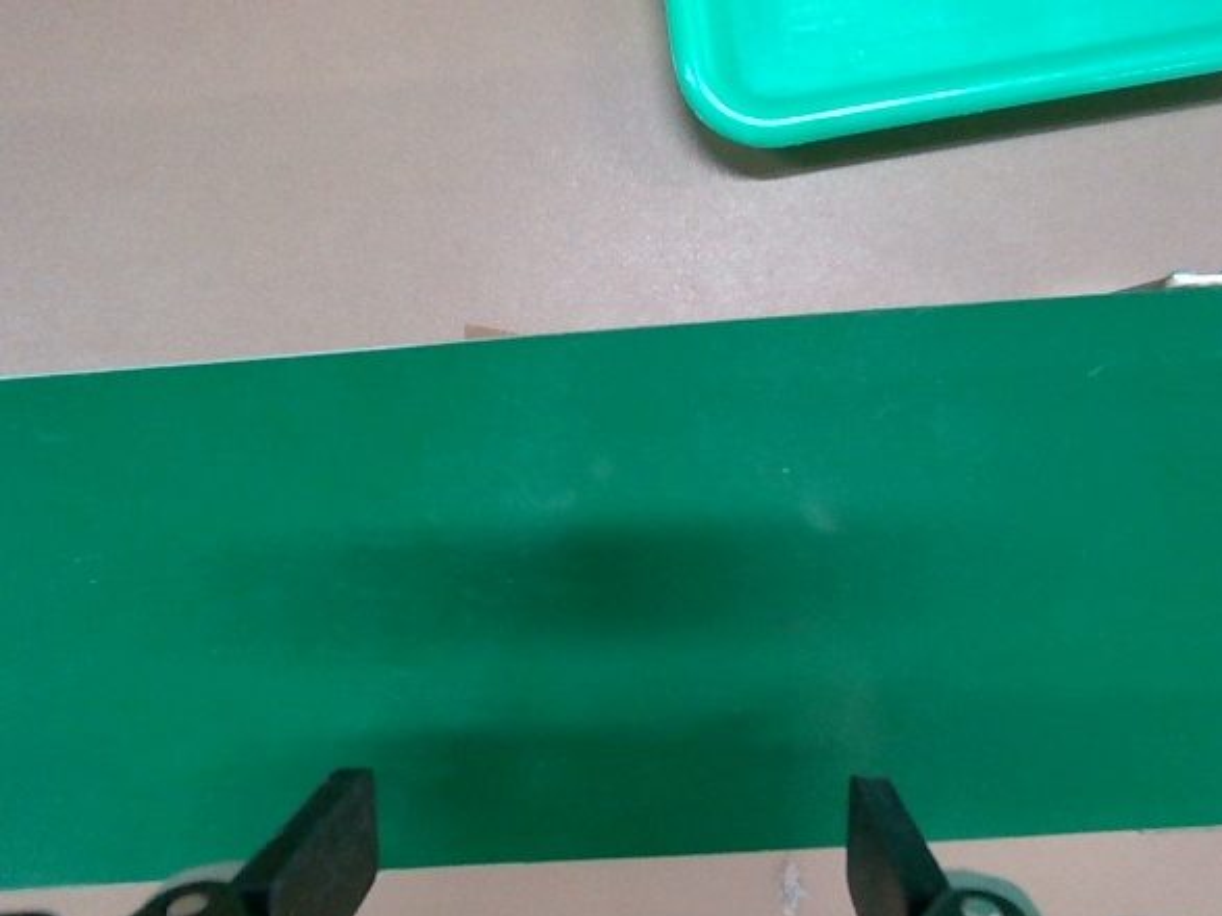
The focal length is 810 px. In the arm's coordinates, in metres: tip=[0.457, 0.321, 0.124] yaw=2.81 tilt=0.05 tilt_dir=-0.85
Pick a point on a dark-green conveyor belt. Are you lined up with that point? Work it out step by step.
Dark-green conveyor belt: pixel (667, 604)
Where the gripper would land: (638, 701)
Gap right in the image ≈ 0.008 m
Gap up in the image ≈ 0.027 m
Image right, in the arm's axes = (cos(yaw), sin(yaw)) = (cos(2.81), sin(2.81)) = (-0.946, 0.326)
Image up, in the arm's axes = (-sin(yaw), cos(yaw)) = (-0.326, -0.946)
Move = gap right · image right + gap up · image up = 0.008 · (-0.946, 0.326) + 0.027 · (-0.326, -0.946) = (-0.016, -0.023) m
New position = tip + move = (0.457, 0.321) + (-0.016, -0.023) = (0.441, 0.298) m
Distance to move = √((-0.016)² + (-0.023)²) = 0.028 m
Lined up (within 0.02 m)? 0.028 ≥ 0.02, so no
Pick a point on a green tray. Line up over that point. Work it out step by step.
Green tray: pixel (979, 63)
Where the gripper would land: (638, 701)
Gap right in the image ≈ 0.111 m
Gap up in the image ≈ 0.194 m
Image right, in the arm's axes = (cos(yaw), sin(yaw)) = (cos(2.81), sin(2.81)) = (-0.946, 0.326)
Image up, in the arm's axes = (-sin(yaw), cos(yaw)) = (-0.326, -0.946)
Move = gap right · image right + gap up · image up = 0.111 · (-0.946, 0.326) + 0.194 · (-0.326, -0.946) = (-0.168, -0.147) m
New position = tip + move = (0.457, 0.321) + (-0.168, -0.147) = (0.289, 0.174) m
Distance to move = √((-0.168)² + (-0.147)²) = 0.223 m
Lined up to begin with (within 0.02 m)? 0.223 ≥ 0.02, so no
